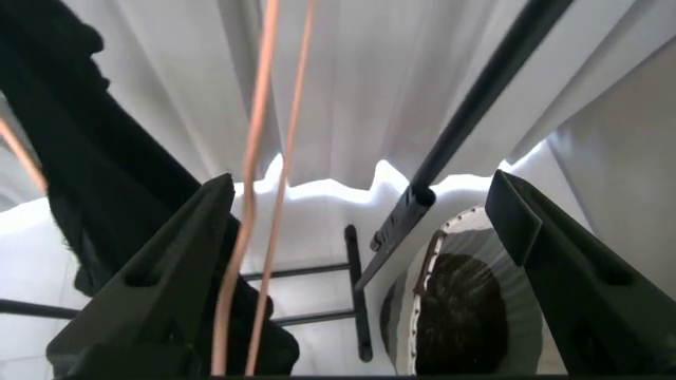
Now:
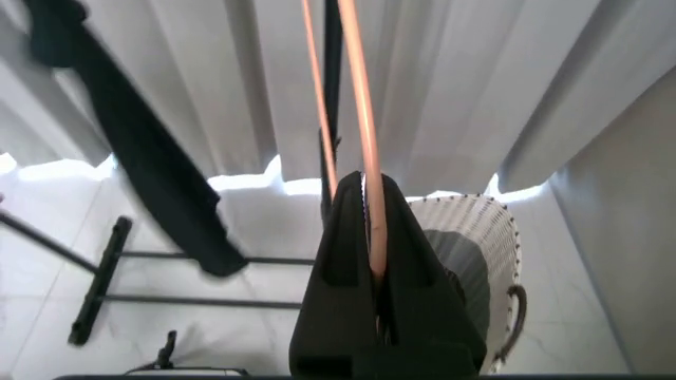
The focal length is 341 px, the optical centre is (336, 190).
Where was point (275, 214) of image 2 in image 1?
[283, 221]
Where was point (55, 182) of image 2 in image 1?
[20, 225]
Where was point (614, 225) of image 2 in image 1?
[620, 183]
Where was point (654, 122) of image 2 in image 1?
[664, 81]
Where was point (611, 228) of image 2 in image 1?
[617, 186]
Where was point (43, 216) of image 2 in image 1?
[18, 269]
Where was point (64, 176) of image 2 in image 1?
[30, 217]
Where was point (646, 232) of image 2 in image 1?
[655, 190]
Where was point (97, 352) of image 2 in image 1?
out of view
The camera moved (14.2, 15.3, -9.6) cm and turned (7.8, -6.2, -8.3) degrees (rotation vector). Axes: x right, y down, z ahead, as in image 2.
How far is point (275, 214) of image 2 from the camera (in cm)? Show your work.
Same point in image 1: (283, 221)
Lens distortion: small
Corrected for the turn = (283, 221) rotated by (-7.8, 6.2, 8.3) degrees = (312, 262)
Parallax in y = 262 − 214 = 48 px
Pixels from centre = 262 − 190 = 72 px
Depth = (focal length × move down − pixels from centre × move ahead) ÷ parallax = (341 × 15.3 − 72 × (-9.6)) ÷ 48 = (5217.3 − (-691.2)) ÷ 48 = 5908.5 ÷ 48 = 123.1 cm
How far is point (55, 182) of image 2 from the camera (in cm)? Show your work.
Same point in image 1: (20, 225)
Lens distortion: too large to triangulate
Depth ≈ 122.2 cm
